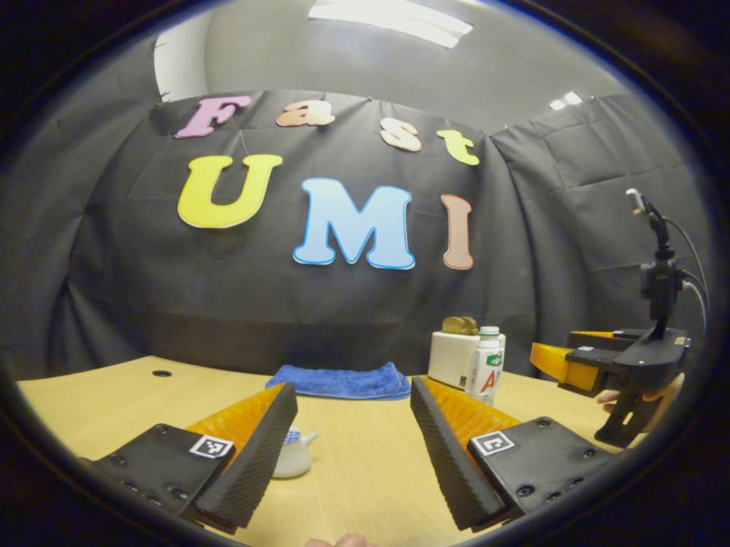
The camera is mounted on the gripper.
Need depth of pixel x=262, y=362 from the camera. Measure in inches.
24.3 in.
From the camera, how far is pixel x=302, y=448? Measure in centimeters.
Somewhere near 22.0 cm.
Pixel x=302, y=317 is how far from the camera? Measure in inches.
Close to 26.2 in.
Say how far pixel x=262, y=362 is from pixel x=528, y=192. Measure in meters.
That's roughly 1.243 m.
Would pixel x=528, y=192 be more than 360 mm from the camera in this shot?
Yes.
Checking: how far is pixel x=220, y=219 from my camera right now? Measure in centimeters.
Pixel x=220, y=219 sits about 65.2 cm away.
